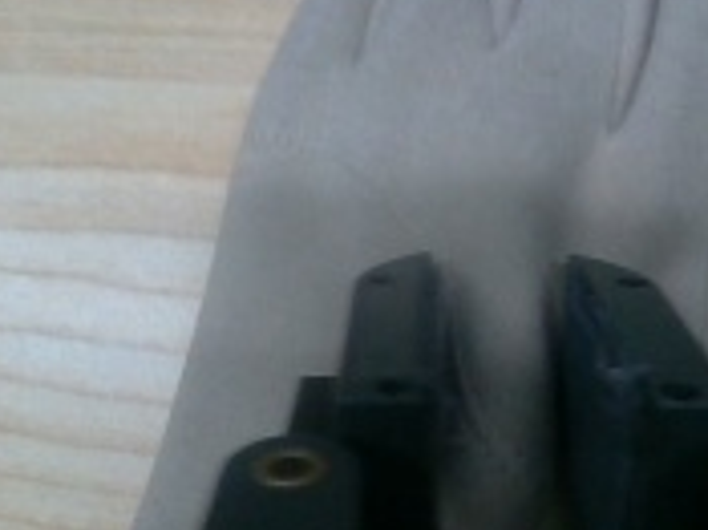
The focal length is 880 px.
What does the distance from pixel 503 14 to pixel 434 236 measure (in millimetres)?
41

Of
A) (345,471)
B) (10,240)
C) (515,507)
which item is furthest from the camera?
(10,240)

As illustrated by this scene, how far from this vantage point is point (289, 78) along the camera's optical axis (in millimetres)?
129

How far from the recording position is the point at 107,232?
139 mm

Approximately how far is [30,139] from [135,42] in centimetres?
2.5

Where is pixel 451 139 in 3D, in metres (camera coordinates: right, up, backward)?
(0.012, 0.015, -0.108)

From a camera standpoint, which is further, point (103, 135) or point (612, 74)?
point (103, 135)

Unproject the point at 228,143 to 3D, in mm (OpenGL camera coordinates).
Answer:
(-20, 20, -145)

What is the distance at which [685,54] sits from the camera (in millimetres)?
109

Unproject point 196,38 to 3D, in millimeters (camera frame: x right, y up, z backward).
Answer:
(-27, 40, -158)

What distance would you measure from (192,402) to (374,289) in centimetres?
3.1

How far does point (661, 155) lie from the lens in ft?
0.334

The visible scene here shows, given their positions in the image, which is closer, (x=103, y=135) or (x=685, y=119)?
(x=685, y=119)

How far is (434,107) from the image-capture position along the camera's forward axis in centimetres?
11.2

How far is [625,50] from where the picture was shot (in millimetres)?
114

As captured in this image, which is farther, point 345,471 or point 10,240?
point 10,240

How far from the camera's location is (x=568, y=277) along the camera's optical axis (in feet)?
0.310

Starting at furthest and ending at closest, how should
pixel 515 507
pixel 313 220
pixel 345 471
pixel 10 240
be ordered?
1. pixel 10 240
2. pixel 313 220
3. pixel 515 507
4. pixel 345 471

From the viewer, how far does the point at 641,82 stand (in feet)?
0.356

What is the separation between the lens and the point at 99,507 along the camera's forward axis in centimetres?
11.6

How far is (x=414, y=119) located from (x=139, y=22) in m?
0.072

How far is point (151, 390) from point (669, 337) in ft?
0.244

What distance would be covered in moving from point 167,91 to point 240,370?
0.222 feet
